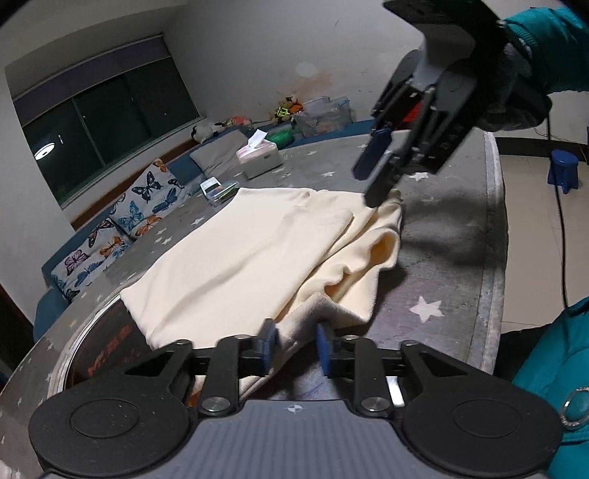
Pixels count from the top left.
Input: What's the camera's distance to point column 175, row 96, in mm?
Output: Looks like 2677 mm.
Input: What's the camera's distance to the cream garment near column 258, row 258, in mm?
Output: Looks like 264 mm.
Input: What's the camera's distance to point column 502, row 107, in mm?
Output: Looks like 137 mm.
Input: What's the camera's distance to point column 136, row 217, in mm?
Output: Looks like 1731 mm.
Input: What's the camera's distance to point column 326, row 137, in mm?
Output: Looks like 1915 mm.
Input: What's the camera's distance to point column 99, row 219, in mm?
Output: Looks like 1624 mm.
